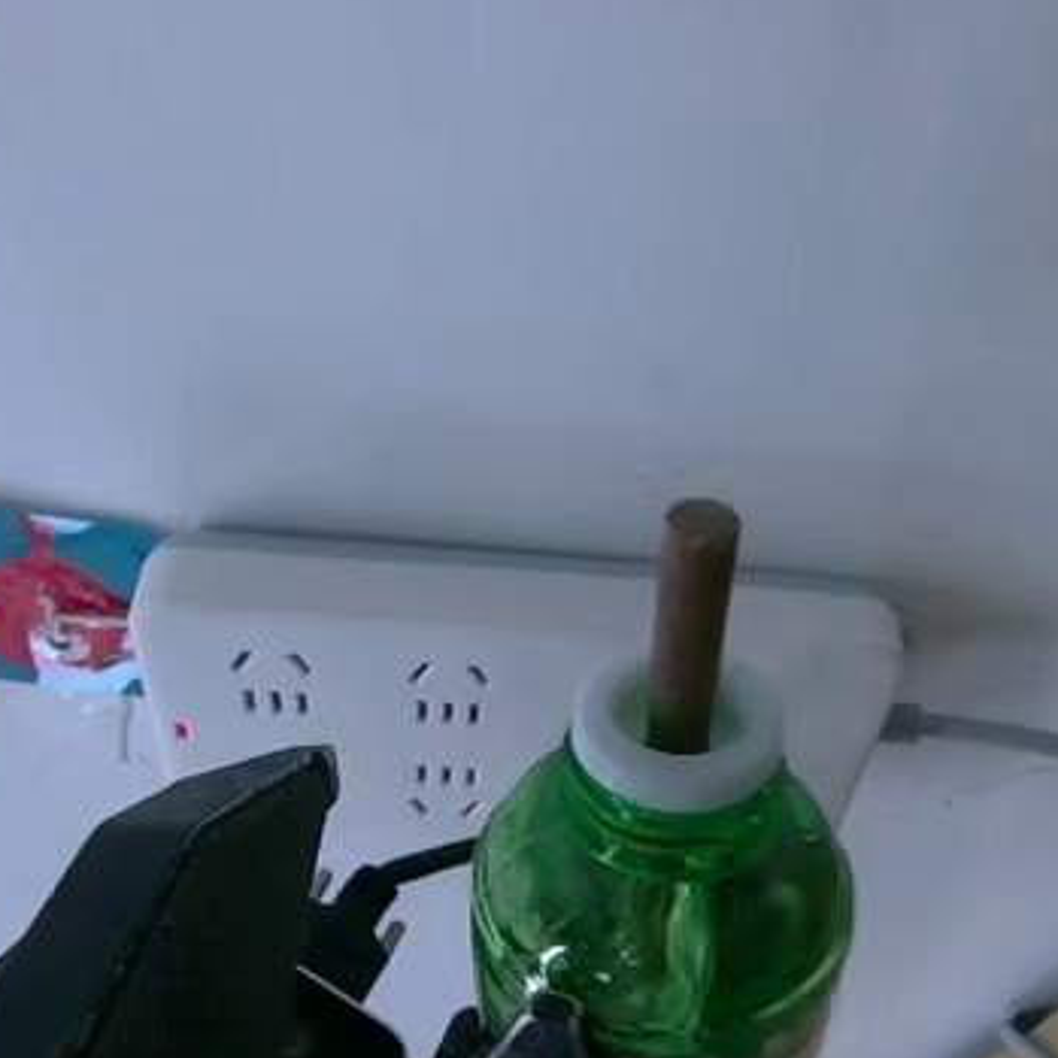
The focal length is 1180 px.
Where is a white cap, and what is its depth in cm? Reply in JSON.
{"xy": [613, 701], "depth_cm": 10.3}
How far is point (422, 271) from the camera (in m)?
0.244
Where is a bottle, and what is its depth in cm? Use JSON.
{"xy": [668, 889], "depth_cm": 10.1}
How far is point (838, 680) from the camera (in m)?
0.304
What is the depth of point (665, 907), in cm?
10.2
